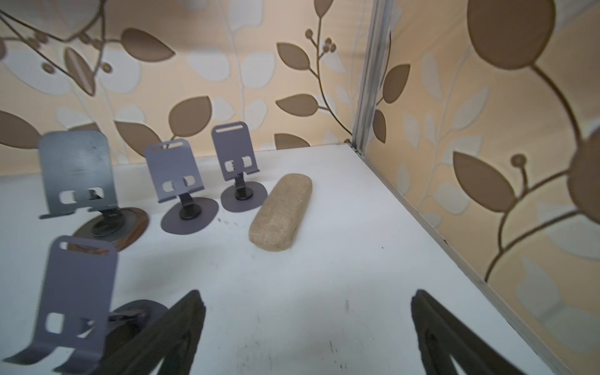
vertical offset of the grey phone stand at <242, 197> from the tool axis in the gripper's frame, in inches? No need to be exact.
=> down: 4 in
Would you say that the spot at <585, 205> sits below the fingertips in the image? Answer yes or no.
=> no
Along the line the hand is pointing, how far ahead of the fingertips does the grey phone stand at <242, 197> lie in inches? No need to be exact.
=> around 11 in
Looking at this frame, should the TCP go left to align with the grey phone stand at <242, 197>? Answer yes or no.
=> yes
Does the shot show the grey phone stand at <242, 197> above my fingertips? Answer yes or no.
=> yes
